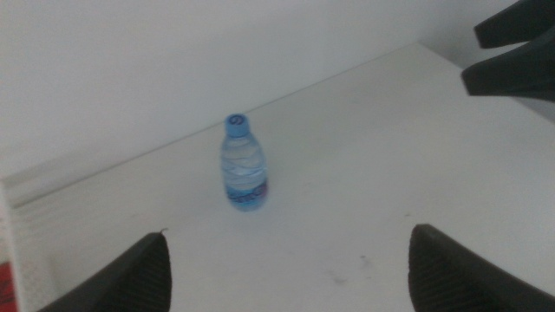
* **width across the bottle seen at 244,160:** 6.0 centimeters
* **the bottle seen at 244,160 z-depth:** 50.9 centimeters
